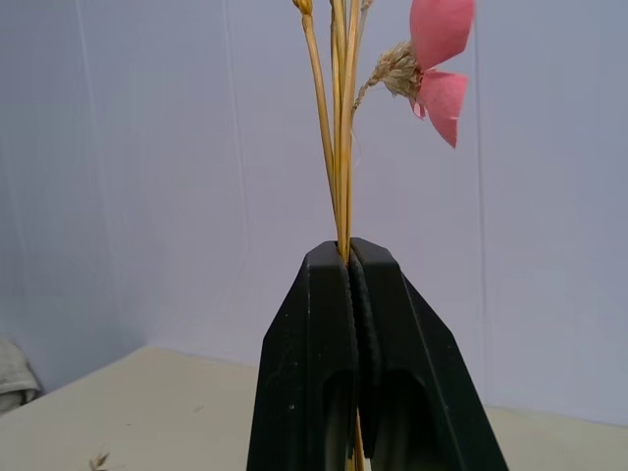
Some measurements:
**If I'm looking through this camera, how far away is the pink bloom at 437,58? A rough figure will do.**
10 cm

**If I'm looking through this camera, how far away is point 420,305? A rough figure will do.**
7 cm

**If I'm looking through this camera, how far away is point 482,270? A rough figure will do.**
53 cm

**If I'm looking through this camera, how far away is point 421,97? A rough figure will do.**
10 cm

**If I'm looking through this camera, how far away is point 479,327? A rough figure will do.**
55 cm

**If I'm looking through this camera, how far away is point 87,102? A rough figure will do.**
81 cm

